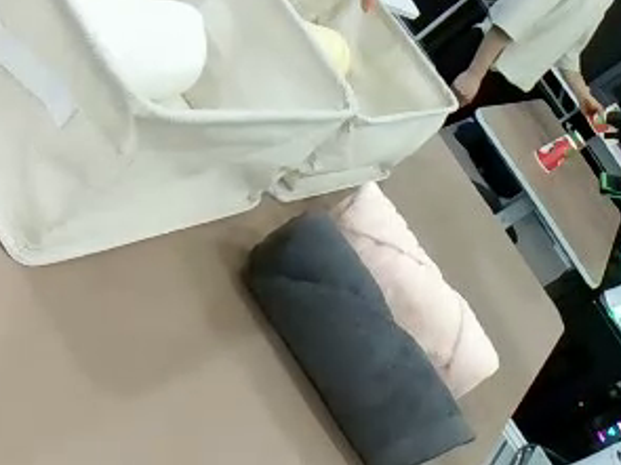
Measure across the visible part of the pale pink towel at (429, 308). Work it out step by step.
Physical size: about 20.8 cm
Opposite edges: (347, 200), (483, 380)
Size in the image = sqrt((483 - 347)^2 + (380 - 200)^2) = 226 px
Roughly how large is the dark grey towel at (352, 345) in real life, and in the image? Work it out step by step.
Physical size: about 20.3 cm
Opposite edges: (277, 232), (428, 460)
Size in the image = sqrt((428 - 277)^2 + (460 - 232)^2) = 273 px
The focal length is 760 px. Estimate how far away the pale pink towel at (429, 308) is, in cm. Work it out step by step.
Distance from the camera = focal length * physical size / size in the image = 760 * 20.8 / 226 = 69.9 cm
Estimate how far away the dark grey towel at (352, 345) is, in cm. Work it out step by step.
Distance from the camera = focal length * physical size / size in the image = 760 * 20.3 / 273 = 56.5 cm
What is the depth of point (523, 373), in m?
0.942
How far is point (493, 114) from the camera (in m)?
2.277
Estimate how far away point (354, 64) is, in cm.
90.2
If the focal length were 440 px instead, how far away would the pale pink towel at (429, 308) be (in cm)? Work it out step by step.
Distance from the camera = focal length * physical size / size in the image = 440 * 20.8 / 226 = 40.5 cm
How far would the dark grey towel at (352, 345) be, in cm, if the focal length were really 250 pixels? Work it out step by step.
Distance from the camera = focal length * physical size / size in the image = 250 * 20.3 / 273 = 18.6 cm
